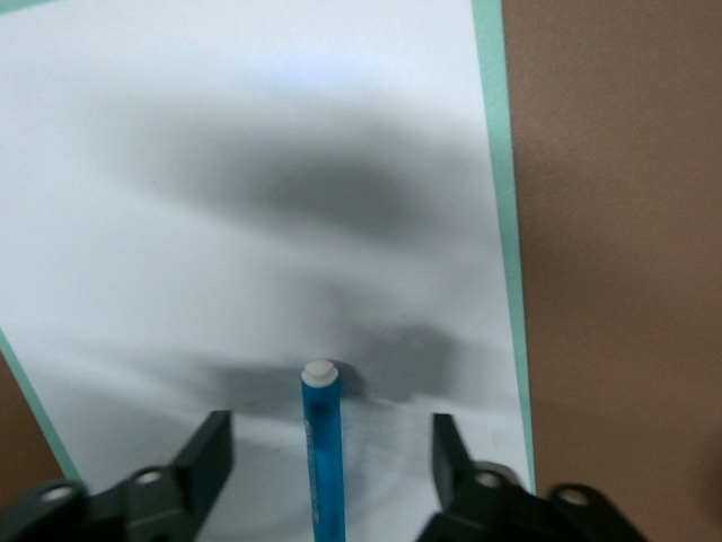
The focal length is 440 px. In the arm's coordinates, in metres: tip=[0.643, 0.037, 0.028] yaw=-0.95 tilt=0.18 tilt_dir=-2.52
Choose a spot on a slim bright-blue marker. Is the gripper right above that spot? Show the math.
Slim bright-blue marker: at (322, 452)
Where the gripper would land: (337, 404)
Offset right in the picture ~ -0.007 m
Offset up in the picture ~ -0.023 m
Picture right, in the arm's axes = (cos(yaw), sin(yaw)) = (cos(-0.95), sin(-0.95)) = (0.582, -0.813)
Picture up, in the arm's axes = (-sin(yaw), cos(yaw)) = (0.813, 0.582)
Move = offset right * picture right + offset up * picture up = -0.007 * (0.582, -0.813) + (-0.023) * (0.813, 0.582) = (-0.023, -0.008) m
Target = tip + move = (0.643, 0.037) + (-0.023, -0.008) = (0.620, 0.029) m
Length of the move = sqrt((-0.023)**2 + (-0.008)**2) = 0.024 m
Lined up (within 0.02 m)? 0.024 >= 0.02, so no
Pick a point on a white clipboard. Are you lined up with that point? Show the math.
White clipboard: at (282, 203)
Where the gripper would land: (337, 404)
Offset right in the picture ~ -0.019 m
Offset up in the picture ~ 0.081 m
Picture right, in the arm's axes = (cos(yaw), sin(yaw)) = (cos(-0.95), sin(-0.95)) = (0.582, -0.813)
Picture up, in the arm's axes = (-sin(yaw), cos(yaw)) = (0.813, 0.582)
Move = offset right * picture right + offset up * picture up = -0.019 * (0.582, -0.813) + 0.081 * (0.813, 0.582) = (0.055, 0.063) m
Target = tip + move = (0.643, 0.037) + (0.055, 0.063) = (0.698, 0.100) m
Length of the move = sqrt(0.055**2 + 0.063**2) = 0.084 m
Lined up (within 0.02 m)? 0.084 >= 0.02, so no
